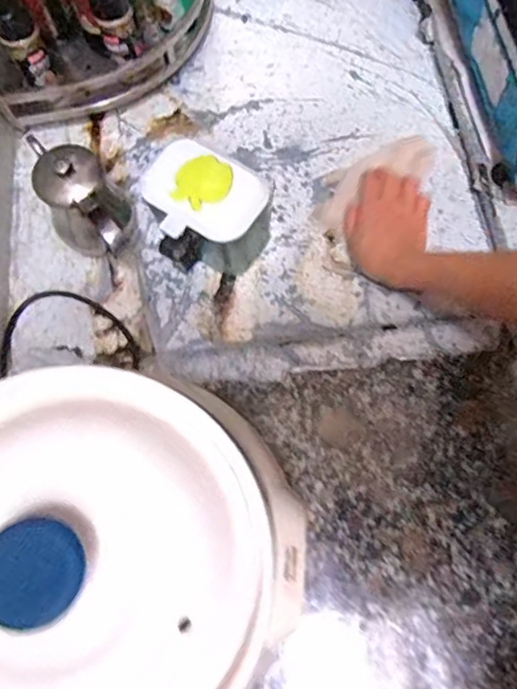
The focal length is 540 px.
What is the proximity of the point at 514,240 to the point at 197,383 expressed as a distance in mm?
347

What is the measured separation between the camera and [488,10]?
1.675 feet

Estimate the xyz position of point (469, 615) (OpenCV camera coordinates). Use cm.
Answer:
(17.5, 22.5, 43.9)

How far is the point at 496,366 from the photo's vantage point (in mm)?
495

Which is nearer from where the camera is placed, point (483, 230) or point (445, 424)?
point (445, 424)

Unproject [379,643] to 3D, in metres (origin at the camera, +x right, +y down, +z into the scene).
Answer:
(0.100, 0.247, 0.440)

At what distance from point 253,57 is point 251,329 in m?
0.342

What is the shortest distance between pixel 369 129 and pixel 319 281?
0.196 metres

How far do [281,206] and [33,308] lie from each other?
276 mm

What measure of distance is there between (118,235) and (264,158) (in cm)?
20.5

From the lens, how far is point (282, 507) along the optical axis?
33.6 centimetres

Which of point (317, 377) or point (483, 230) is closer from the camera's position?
point (317, 377)

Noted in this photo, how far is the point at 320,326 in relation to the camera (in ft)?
1.756

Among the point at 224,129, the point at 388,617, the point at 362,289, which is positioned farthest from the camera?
the point at 224,129

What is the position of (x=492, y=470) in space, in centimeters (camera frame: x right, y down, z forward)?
(20.8, 11.2, 47.0)

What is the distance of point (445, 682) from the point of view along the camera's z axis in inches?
16.75

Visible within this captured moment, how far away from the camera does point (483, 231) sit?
556mm

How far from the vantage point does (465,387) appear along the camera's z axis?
1.621 ft

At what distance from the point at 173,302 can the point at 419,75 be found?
392mm

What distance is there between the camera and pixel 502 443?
18.69 inches

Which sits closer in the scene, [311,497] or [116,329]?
[311,497]

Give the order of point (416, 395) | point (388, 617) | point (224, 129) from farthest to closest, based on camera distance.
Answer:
point (224, 129)
point (416, 395)
point (388, 617)

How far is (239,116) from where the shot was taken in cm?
61.9
